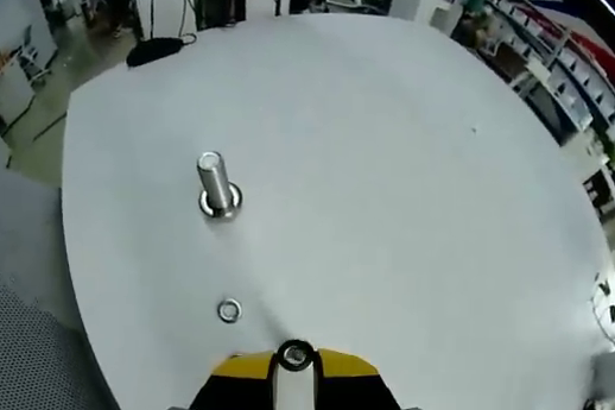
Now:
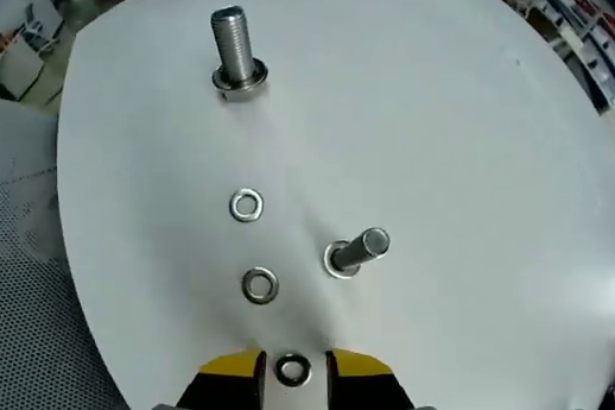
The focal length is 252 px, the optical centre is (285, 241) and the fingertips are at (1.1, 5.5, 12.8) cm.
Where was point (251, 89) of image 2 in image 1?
[230, 215]
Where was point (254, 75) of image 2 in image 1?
[232, 202]
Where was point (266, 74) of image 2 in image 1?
[241, 197]
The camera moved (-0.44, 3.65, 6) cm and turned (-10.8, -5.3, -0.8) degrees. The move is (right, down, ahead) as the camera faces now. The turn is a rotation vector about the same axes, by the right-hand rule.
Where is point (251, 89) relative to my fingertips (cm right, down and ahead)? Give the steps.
Same point in image 1: (230, 215)
Lens distortion: too large to triangulate
Estimated depth: about 13.9 cm
Right of the camera: about -2.2 cm
Down from the camera: about -9.7 cm
Offset = (right, down, depth) - fingertips = (-2.2, -9.7, 13.9) - (1.1, 5.5, 12.8) = (-3.3, -15.2, 1.1) cm
Between the fingers? no
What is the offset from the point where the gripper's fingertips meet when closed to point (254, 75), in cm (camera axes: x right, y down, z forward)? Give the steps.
Same point in image 1: (232, 202)
Lens distortion: too large to triangulate
Estimated depth: about 13.6 cm
Right of the camera: about -2.0 cm
Down from the camera: about -10.7 cm
Offset = (right, down, depth) - fingertips = (-2.0, -10.7, 13.6) - (1.1, 5.5, 12.8) = (-3.1, -16.2, 0.8) cm
Between the fingers? no
